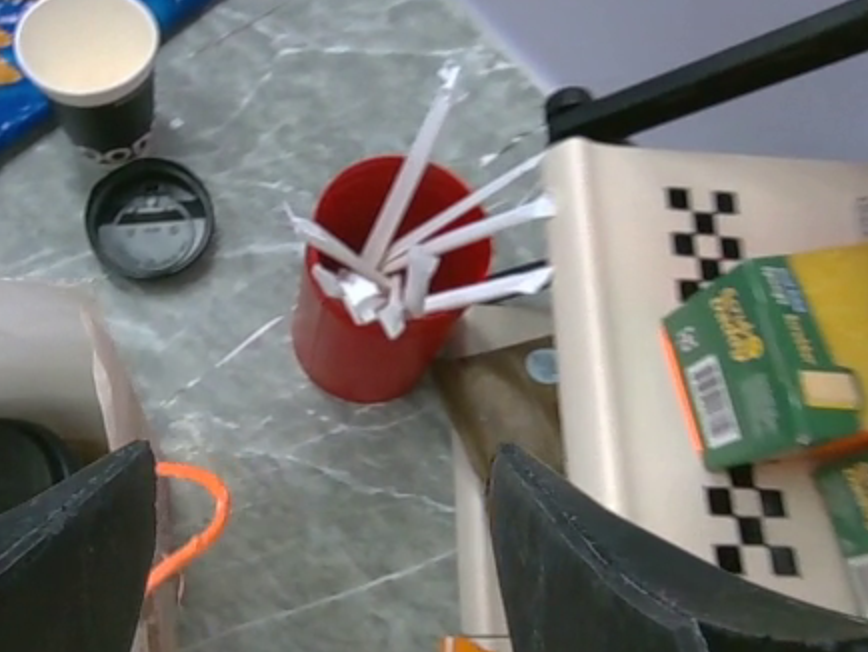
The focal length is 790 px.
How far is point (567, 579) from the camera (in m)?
0.096
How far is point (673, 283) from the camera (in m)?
0.365
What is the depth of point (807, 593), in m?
0.322
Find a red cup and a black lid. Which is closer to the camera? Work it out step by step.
Red cup: pixel (351, 361), depth ≈ 49.2 cm
Black lid: pixel (151, 221), depth ≈ 58.0 cm
Depths: 49.2 < 58.0
Answer: red cup
